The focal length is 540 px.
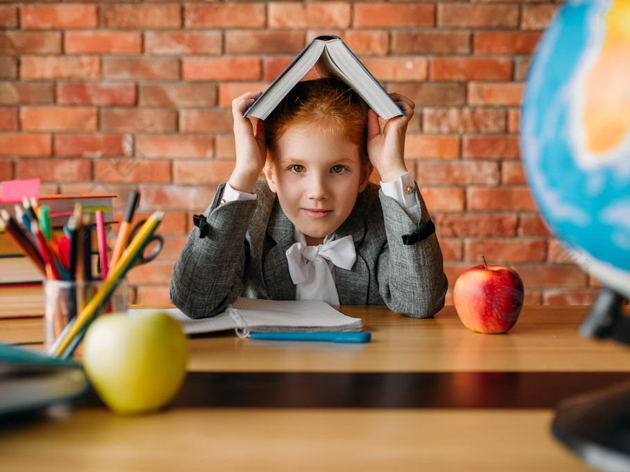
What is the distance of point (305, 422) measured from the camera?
433 mm

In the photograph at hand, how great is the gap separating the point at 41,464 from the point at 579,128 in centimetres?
42

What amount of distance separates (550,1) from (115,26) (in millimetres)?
1436

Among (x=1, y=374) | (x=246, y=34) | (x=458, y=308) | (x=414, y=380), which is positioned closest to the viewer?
(x=1, y=374)

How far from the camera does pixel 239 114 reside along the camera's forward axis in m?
1.05

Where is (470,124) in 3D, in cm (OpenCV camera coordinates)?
(52, -37, 179)

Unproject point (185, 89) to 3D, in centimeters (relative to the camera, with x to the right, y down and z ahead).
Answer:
(-43, -49, 179)

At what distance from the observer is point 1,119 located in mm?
1803

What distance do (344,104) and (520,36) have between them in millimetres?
965

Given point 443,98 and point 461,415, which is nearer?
point 461,415

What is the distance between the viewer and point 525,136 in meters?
0.39

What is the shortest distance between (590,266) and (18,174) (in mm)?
1878

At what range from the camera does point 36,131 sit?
1811mm

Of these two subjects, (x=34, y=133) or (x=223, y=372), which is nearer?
(x=223, y=372)

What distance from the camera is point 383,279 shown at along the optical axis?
3.71ft

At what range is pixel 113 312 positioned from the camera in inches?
23.5

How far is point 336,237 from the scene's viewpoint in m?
1.21

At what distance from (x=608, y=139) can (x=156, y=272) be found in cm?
170

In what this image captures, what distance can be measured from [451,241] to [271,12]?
97 centimetres

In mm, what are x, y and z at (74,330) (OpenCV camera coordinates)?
(-236, 93, 530)

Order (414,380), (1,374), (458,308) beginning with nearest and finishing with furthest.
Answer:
(1,374) → (414,380) → (458,308)

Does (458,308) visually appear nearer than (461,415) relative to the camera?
No

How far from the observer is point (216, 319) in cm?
84
